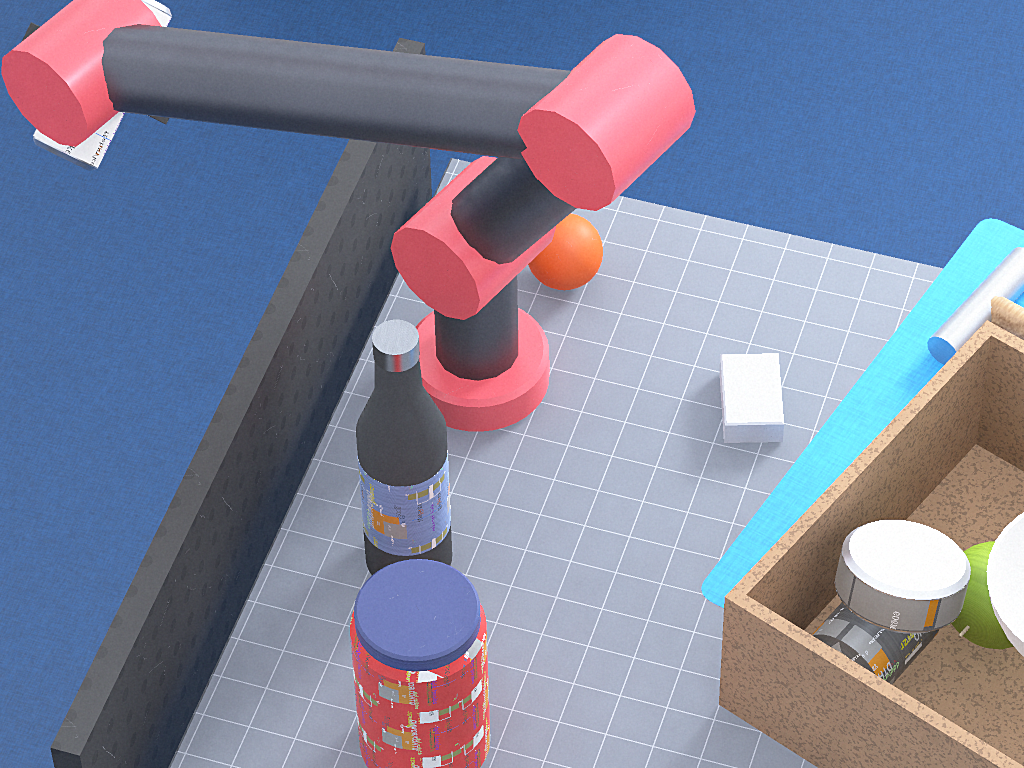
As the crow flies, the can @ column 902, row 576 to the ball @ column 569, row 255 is 41 cm.
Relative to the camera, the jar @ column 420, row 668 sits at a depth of 215 cm.
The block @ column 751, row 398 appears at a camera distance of 244 cm.
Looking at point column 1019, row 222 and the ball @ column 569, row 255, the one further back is point column 1019, row 222.
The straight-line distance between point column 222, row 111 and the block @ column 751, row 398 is 45 cm.
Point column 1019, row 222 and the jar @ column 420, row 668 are 175 cm apart.
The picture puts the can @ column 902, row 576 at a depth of 223 cm.
